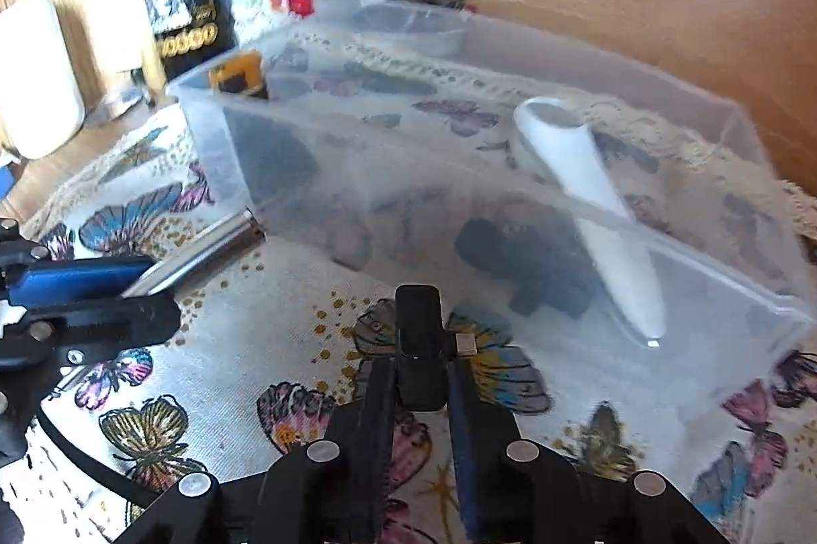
Prompt: Which way should the camera turn, left or right, for the tube to leave the frame before whatever is at the centre of the current view does? Return JSON.
Response: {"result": "right"}

Prompt: Relative to the tube, is steering to the right a move toward or away from it? Return JSON.
Response: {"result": "away from"}

Prompt: If this photo were turned upside down, which would then appear lower in it: the tube or the small black block at <419, 338>? Return JSON.
Response: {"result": "the tube"}

Prompt: Printing this photo line by line beginning at the top, would the tube start printing earlier than the small black block at <419, 338>? Return JSON.
Response: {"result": "yes"}

